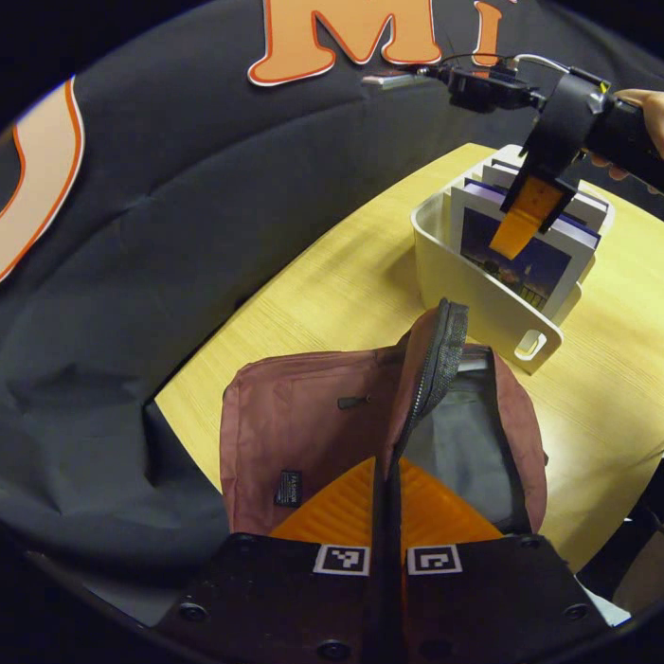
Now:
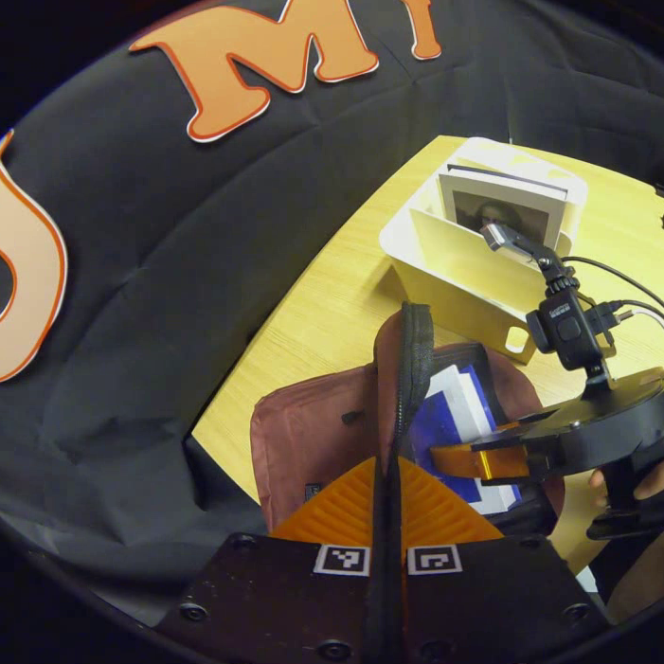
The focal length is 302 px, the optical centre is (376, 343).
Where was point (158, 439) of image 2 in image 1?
[117, 399]
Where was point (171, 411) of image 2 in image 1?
[138, 369]
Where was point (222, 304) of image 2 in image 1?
[220, 260]
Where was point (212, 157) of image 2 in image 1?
[260, 102]
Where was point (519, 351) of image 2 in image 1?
[528, 359]
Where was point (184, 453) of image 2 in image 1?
[142, 419]
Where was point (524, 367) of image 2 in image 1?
[527, 378]
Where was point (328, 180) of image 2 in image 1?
[359, 157]
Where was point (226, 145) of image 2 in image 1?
[278, 94]
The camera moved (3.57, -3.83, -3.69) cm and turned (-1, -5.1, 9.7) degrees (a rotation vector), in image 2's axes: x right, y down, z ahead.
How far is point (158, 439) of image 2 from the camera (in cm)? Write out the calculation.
Same point in image 1: (117, 399)
Lens distortion: too large to triangulate
Depth ≈ 42.2 cm
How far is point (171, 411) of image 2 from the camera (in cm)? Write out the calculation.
Same point in image 1: (138, 369)
Lens distortion: too large to triangulate
Depth ≈ 46.7 cm
